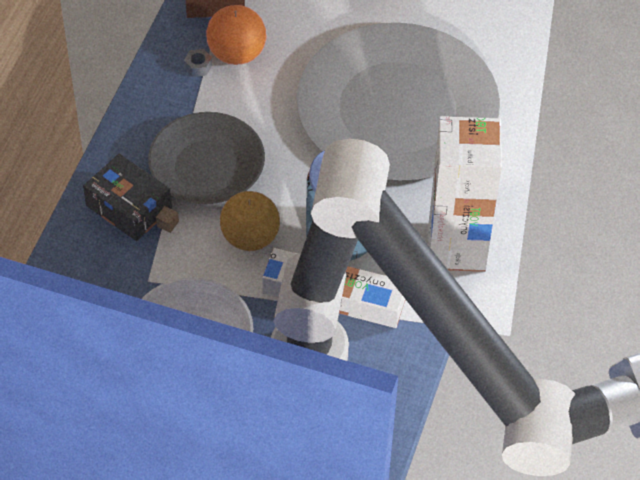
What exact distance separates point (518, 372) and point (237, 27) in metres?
0.72

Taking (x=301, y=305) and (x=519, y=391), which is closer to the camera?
(x=519, y=391)

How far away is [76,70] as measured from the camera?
11.145ft

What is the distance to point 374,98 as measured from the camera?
2430 millimetres

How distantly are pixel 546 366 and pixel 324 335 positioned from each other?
1.03 meters

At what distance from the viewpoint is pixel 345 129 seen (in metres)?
2.40

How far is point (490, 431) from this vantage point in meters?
2.98

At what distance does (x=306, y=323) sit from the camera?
2.08 m

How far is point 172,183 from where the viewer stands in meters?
2.34

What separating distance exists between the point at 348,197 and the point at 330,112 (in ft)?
1.81

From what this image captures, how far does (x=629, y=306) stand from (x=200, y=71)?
1010 mm

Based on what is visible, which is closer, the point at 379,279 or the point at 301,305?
the point at 301,305

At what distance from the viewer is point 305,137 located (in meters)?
2.40

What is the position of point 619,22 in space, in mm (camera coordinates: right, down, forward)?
(561, -407, 3482)

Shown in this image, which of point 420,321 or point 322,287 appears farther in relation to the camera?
point 420,321

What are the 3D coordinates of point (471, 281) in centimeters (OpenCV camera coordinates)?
(18.5, 5.1, 227.2)

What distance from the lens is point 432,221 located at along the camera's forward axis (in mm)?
2222

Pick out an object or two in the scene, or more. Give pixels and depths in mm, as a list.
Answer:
- nut [199,68]: 2440 mm
